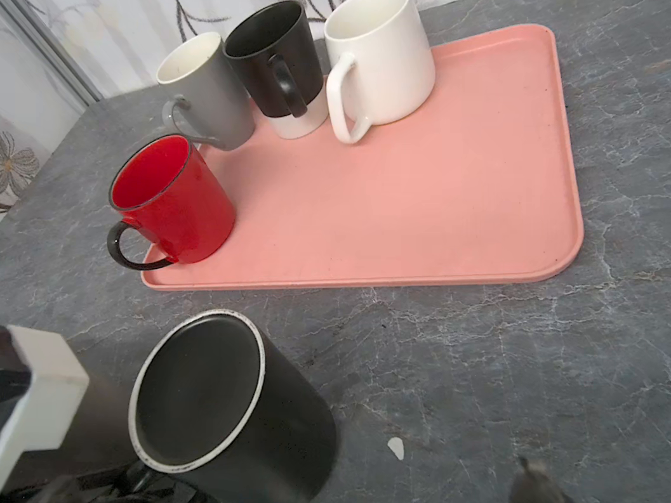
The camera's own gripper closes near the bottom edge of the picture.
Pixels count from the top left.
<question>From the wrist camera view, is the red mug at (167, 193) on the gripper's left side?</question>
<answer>yep</answer>
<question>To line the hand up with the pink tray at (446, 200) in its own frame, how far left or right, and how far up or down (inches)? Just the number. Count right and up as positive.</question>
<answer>[4.8, -1.1]</answer>
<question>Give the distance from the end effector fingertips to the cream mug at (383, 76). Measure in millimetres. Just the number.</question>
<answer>357</answer>
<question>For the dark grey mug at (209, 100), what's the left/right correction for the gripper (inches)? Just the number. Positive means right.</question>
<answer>-3.3</answer>
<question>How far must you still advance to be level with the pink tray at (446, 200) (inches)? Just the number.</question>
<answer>10.2</answer>
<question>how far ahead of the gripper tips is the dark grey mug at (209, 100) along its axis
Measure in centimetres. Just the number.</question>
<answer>41.4</answer>
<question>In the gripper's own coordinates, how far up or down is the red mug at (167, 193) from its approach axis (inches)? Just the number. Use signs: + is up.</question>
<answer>-1.2</answer>
